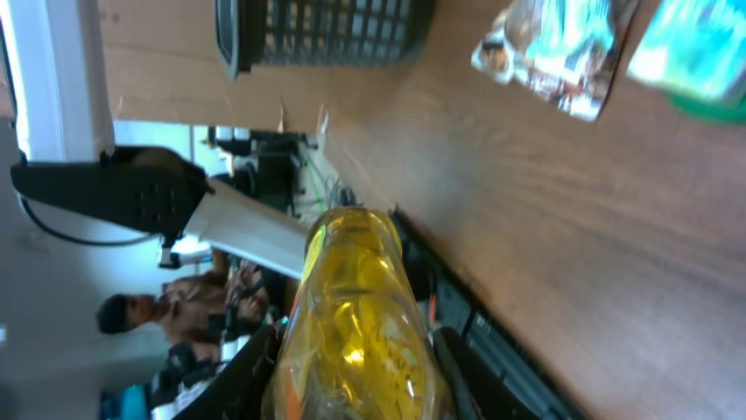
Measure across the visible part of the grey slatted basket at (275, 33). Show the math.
Physical size ≈ 34.1 cm
Edge pixels: (217, 39), (424, 39)
Size in the image = 424 - 217 = 207 px
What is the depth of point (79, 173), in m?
0.31
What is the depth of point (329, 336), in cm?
9.0
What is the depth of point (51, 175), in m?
0.30
